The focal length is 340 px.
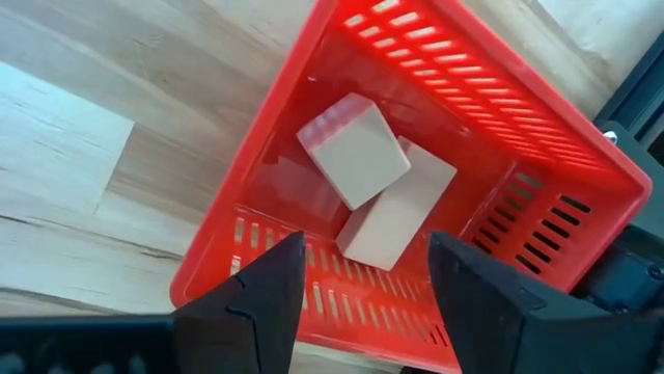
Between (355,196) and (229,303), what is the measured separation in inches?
2.87

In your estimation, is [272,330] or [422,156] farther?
[422,156]

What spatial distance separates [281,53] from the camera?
13.2 cm

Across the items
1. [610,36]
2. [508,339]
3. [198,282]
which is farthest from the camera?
[610,36]

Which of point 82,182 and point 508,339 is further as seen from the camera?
point 82,182

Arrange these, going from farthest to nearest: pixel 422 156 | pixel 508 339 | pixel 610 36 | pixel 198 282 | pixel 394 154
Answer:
pixel 610 36 → pixel 422 156 → pixel 394 154 → pixel 198 282 → pixel 508 339

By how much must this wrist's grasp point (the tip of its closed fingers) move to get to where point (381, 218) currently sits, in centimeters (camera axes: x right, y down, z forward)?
(0.8, -0.5, 4.1)

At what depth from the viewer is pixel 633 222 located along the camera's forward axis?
185 millimetres

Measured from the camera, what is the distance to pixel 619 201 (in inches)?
5.59

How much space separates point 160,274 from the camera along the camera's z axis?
0.154m

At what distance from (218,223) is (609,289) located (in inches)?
6.52

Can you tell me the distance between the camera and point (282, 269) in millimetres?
79

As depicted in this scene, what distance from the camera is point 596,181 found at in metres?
0.147

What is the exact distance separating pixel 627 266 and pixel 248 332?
166 mm

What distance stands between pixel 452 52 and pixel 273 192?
0.091 m

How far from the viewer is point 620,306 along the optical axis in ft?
0.468

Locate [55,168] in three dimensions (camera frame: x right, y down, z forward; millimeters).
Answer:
(-107, -7, 126)

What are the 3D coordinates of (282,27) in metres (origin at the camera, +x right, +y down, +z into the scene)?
(-0.022, -0.061, 0.129)

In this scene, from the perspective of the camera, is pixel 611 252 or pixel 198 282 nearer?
pixel 198 282

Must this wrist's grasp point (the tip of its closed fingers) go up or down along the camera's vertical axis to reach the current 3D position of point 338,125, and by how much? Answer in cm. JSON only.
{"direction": "up", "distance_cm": 4.1}

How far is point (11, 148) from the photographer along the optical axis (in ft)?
0.393

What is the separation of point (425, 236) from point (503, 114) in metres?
0.078

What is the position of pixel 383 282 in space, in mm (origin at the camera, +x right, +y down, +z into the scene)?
(22, 48, 172)

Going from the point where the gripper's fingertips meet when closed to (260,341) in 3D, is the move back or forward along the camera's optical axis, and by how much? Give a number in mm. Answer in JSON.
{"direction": "back", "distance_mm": 44}

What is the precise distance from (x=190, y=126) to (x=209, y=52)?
1.15 inches

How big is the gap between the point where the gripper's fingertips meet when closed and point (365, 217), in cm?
4.0

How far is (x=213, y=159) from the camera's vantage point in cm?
14.1
